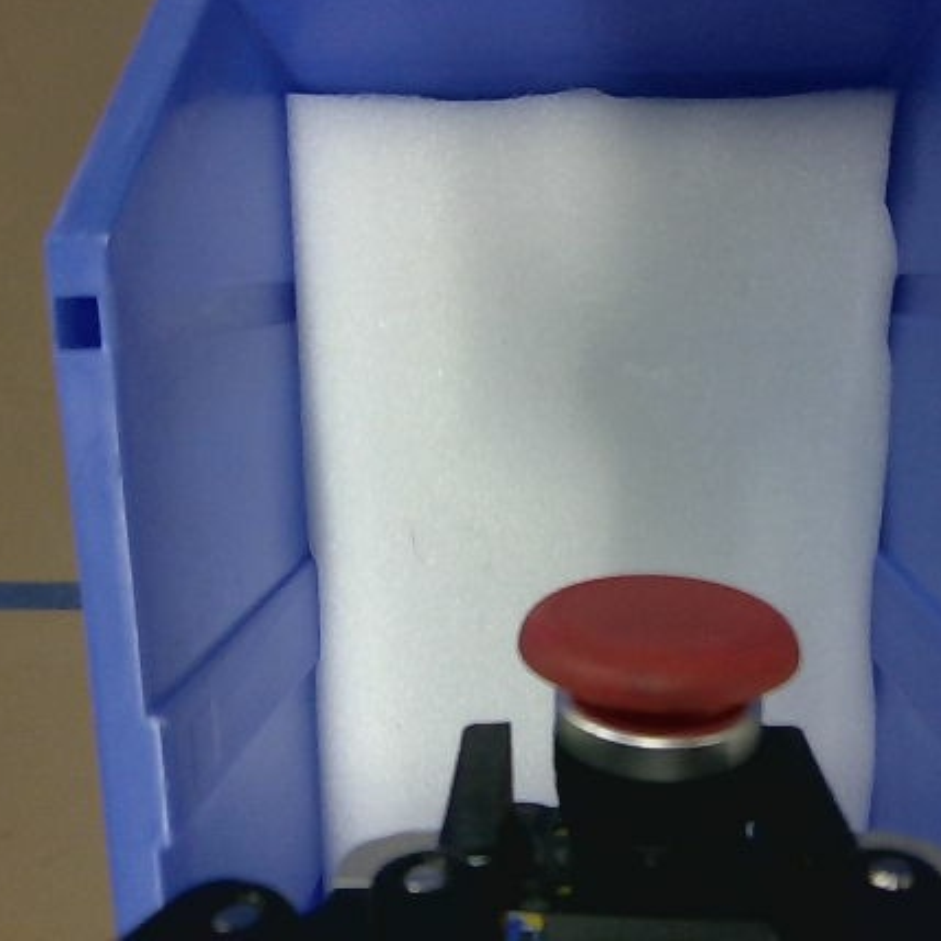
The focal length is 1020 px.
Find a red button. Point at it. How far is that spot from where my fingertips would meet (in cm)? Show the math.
Where the fingertips would meet: pixel (646, 783), depth ≈ 16.0 cm
Red button: pixel (672, 650), depth ≈ 13.5 cm
Ahead = object depth − fingertip depth = 13.5 − 16.0 = -2.5 cm
Right of the fingertips ≈ 0.1 cm
Down from the fingertips ≈ -2.7 cm
Total distance = √(ahead² + right² + down²) = √((-2.5)² + 0.1² + (-2.7)²) = 3.7 cm
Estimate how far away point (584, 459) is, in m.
0.301
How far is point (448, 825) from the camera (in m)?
0.126
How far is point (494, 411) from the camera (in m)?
0.301
